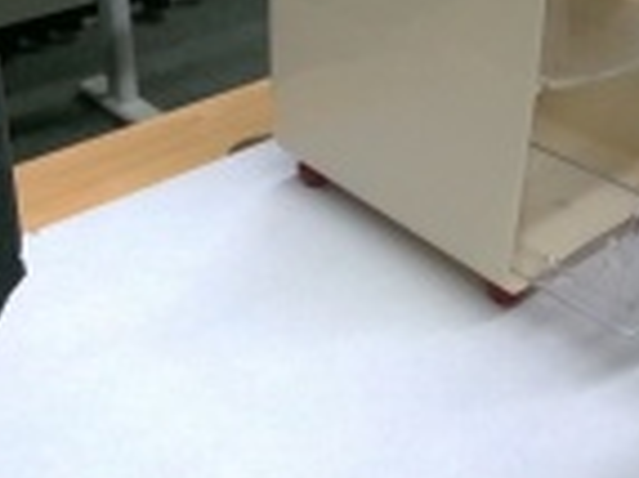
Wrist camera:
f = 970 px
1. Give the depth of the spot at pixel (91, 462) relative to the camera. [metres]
0.33m
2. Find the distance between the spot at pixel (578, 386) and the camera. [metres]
0.36m
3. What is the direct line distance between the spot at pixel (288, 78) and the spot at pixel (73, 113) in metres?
1.65m
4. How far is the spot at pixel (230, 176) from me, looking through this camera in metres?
0.49m
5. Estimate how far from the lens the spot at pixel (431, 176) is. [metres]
0.39m
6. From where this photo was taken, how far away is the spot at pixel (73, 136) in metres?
1.91m
